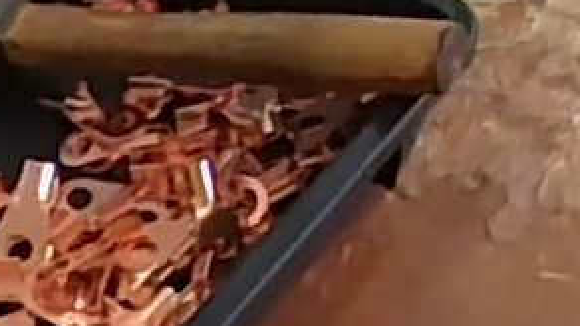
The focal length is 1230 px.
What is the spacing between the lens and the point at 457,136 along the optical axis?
18.96 inches

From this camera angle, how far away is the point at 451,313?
0.434 m

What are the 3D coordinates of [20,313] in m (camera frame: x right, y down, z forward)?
(-0.092, 0.052, 0.421)

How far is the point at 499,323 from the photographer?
432mm

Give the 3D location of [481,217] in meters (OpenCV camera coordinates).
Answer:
(0.072, 0.021, 0.459)

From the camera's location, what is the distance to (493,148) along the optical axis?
1.567 feet

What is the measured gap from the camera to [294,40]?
0.418m

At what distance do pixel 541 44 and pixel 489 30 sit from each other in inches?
0.86

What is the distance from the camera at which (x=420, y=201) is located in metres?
0.463

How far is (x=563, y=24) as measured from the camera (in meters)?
0.517

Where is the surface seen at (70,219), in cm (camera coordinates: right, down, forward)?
(-8.0, 2.1, 44.6)

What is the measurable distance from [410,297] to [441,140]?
2.91 inches

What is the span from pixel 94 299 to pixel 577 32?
232 millimetres

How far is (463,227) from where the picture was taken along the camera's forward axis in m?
0.457

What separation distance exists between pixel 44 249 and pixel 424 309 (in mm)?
137

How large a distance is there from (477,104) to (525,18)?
0.051 meters

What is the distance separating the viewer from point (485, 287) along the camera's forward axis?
0.441 m
